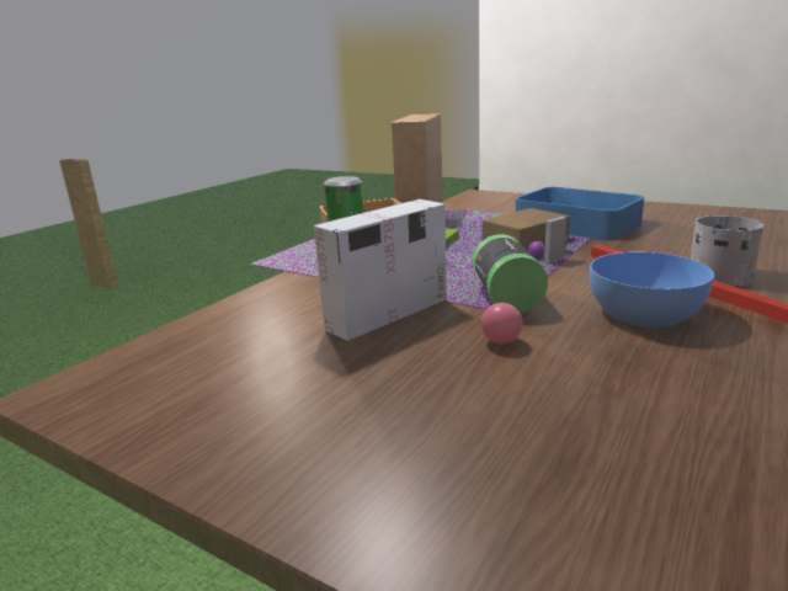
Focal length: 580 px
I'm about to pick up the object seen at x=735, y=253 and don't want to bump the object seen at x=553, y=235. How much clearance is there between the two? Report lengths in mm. 164 millimeters
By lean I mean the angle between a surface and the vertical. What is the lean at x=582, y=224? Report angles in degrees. 0°
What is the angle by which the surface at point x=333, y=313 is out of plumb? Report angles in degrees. 0°
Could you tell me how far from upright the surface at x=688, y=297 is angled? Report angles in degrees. 5°
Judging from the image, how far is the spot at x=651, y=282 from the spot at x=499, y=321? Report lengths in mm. 241 millimeters
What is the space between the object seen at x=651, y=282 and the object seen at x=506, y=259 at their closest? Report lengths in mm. 47 millimeters
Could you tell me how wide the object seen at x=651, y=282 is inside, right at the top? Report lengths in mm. 124 millimeters
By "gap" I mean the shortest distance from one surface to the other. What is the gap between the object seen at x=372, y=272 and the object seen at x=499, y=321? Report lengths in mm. 101 millimeters
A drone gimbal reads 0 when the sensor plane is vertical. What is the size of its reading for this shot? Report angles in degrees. 21°
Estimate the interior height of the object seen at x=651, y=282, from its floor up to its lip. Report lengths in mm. 51 millimeters
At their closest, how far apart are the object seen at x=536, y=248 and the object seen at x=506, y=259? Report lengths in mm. 76 millimeters
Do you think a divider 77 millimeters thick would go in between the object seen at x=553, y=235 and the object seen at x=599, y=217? yep
